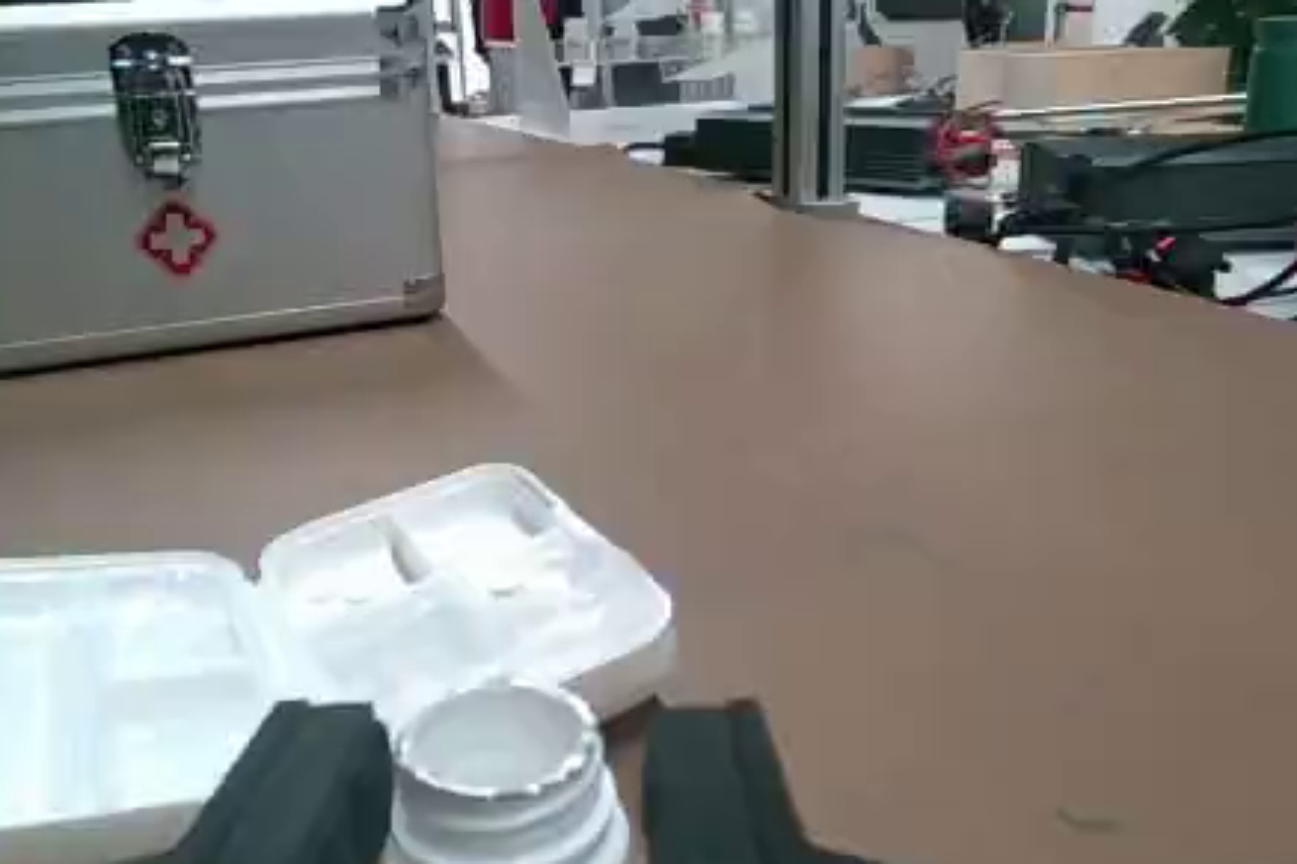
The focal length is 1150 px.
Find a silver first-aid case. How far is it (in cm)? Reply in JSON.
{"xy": [123, 173], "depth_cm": 50.3}
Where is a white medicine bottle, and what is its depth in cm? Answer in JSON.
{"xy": [506, 862], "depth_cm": 13.4}
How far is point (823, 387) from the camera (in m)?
0.457
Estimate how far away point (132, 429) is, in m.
0.444
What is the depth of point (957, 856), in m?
0.202
